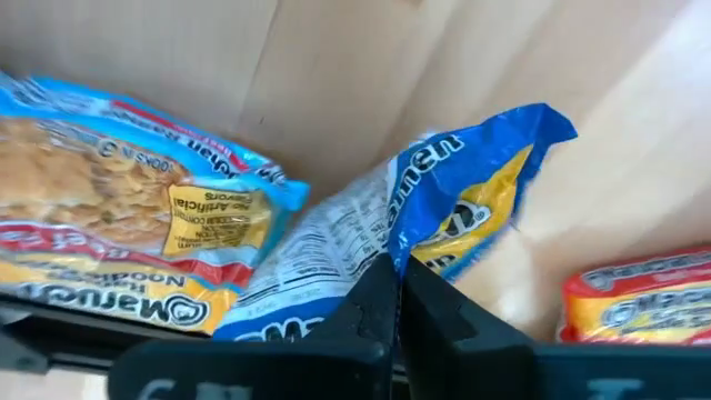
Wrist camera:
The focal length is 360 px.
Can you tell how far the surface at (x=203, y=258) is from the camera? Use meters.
0.148 m
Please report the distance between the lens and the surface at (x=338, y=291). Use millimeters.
99 mm
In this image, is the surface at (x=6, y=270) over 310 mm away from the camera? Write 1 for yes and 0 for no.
0
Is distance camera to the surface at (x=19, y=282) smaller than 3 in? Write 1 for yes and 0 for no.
0
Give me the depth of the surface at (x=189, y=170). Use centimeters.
12.5 cm
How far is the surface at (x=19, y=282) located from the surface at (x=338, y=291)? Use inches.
5.5 in
